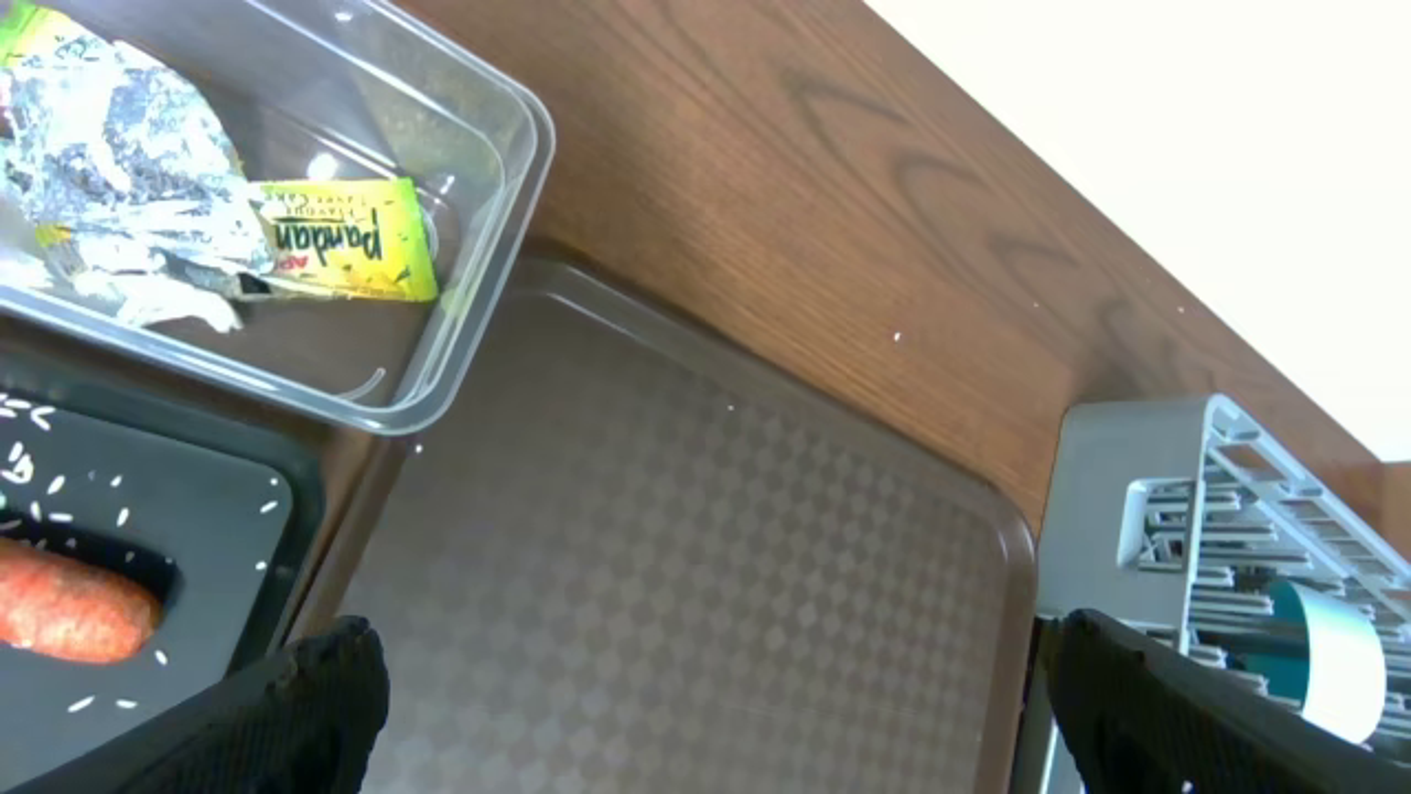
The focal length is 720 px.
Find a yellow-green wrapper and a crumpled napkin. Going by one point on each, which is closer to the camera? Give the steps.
Yellow-green wrapper: at (342, 234), depth ≈ 29.8 cm
Crumpled napkin: at (111, 153), depth ≈ 23.8 cm
Depths: 23.8 < 29.8
Answer: crumpled napkin
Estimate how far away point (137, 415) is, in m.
0.257
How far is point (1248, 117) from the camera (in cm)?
49.5
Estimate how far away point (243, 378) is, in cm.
24.5
